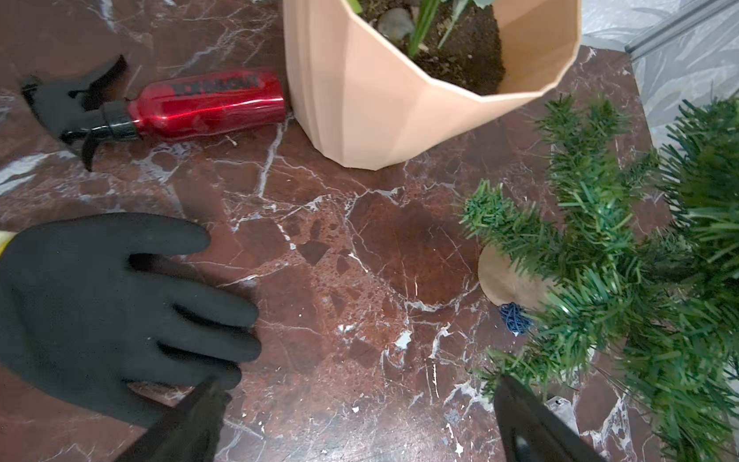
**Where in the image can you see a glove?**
(97, 316)

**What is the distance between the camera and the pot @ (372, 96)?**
173 millimetres or so.

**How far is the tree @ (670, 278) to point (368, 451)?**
279 millimetres

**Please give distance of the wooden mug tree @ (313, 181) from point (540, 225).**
The camera can't see the wooden mug tree from here.

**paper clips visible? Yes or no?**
no

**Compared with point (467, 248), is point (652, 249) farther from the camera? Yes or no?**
no

